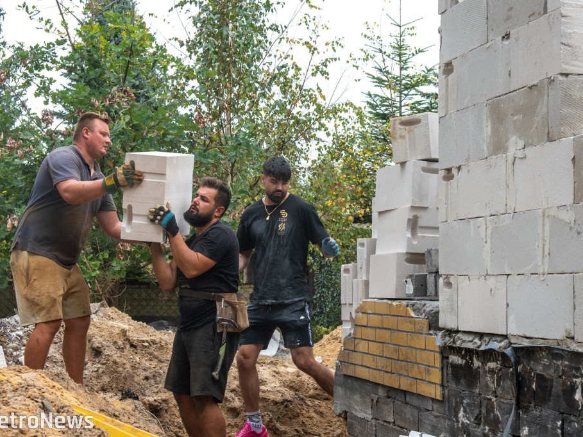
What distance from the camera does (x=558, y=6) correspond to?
9.62 ft

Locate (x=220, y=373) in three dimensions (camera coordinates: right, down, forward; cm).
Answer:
(-42, 93, 362)

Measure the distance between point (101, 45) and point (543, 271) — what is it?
17.5 ft

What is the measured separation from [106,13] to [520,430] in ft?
18.8

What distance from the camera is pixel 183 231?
152 inches

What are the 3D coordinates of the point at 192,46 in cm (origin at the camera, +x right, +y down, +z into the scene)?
(-137, -238, 838)

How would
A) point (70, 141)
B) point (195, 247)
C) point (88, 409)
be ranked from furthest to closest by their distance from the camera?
point (70, 141) → point (195, 247) → point (88, 409)

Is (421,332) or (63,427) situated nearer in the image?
(63,427)

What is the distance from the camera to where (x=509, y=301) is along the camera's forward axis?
318 cm

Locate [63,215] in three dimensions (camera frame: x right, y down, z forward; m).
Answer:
(-1.43, -0.02, 3.81)

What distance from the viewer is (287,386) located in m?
6.19

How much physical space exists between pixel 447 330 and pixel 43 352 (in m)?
2.43

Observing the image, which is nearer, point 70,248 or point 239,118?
point 70,248

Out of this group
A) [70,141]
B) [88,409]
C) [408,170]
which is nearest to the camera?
[88,409]

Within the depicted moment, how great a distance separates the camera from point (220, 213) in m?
3.94

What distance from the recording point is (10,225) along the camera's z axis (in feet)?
20.0

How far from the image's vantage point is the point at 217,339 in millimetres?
3652

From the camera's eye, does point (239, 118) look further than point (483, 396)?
Yes

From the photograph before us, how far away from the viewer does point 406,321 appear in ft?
13.3

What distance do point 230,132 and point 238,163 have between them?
499 mm

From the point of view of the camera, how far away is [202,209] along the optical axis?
3.83m

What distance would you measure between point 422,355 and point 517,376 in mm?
829

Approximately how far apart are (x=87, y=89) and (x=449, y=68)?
421cm
